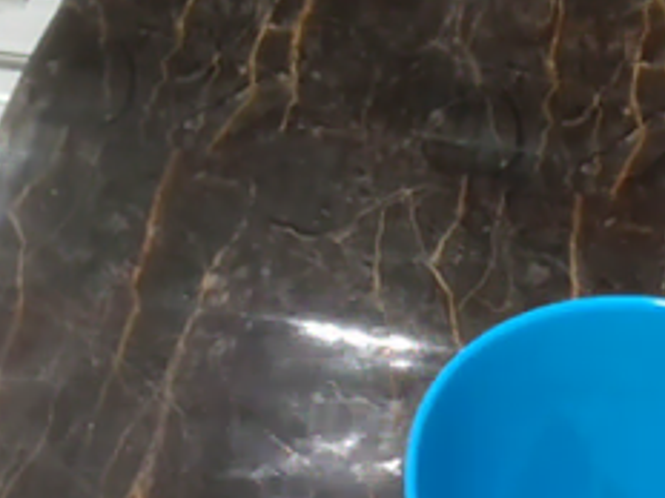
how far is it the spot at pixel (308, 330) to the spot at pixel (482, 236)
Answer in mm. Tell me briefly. Straight-line distance, the spot at pixel (308, 330) to the spot at pixel (482, 236): 72 mm.
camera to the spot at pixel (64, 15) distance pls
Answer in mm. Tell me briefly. The distance from the camera to the spot at pixel (64, 15) is 526 mm.
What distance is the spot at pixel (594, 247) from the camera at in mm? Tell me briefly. Seen from the camera, the spot at pixel (594, 247) lies at a depth of 441 mm.
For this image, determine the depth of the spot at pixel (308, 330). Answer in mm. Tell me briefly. The range from the camera to the spot at pixel (308, 330) is 422 mm.
